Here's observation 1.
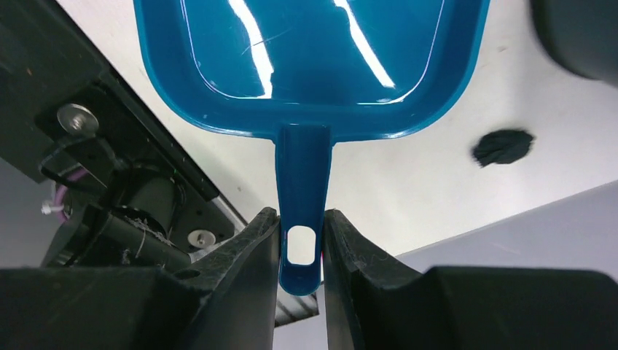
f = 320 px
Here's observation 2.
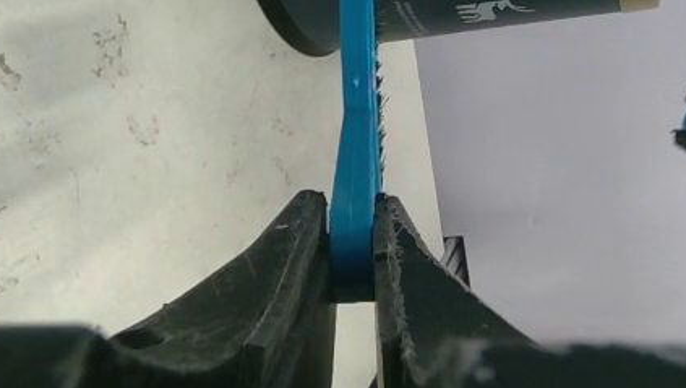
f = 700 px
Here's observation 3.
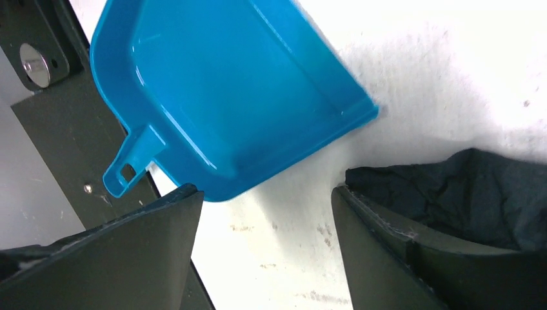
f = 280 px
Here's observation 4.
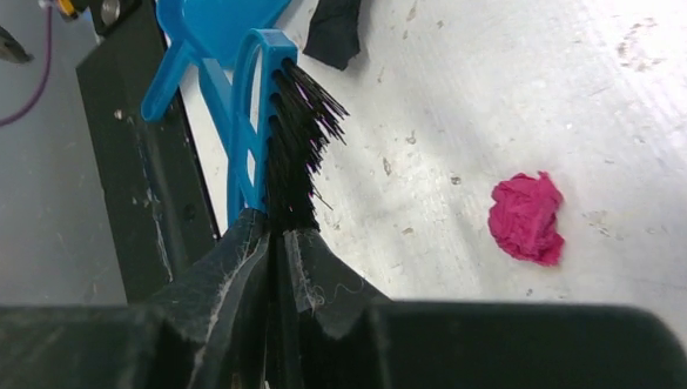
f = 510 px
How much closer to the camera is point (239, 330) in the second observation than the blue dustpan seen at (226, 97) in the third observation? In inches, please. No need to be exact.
3 inches
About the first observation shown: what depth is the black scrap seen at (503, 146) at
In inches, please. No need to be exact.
12 inches
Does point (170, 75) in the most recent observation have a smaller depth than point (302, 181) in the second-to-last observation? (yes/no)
no
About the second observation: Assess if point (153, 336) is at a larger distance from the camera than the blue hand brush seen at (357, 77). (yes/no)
no
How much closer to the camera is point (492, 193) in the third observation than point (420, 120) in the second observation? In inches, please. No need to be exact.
29 inches
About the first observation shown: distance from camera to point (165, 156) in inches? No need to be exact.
11 inches
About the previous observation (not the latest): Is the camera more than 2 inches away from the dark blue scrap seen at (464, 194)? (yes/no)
yes
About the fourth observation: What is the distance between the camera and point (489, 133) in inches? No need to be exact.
12 inches
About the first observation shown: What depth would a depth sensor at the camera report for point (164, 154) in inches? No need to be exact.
11 inches
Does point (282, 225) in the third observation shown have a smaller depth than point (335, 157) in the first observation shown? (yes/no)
yes
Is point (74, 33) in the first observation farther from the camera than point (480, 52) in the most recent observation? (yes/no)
no
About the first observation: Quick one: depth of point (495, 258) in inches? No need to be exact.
16 inches
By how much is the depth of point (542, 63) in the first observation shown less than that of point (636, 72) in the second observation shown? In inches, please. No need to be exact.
21 inches
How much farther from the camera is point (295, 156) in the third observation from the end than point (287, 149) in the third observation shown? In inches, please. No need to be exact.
15 inches
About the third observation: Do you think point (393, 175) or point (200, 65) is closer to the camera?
point (393, 175)
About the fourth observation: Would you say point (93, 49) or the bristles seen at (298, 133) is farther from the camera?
point (93, 49)
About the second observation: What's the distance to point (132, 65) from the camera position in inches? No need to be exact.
15 inches
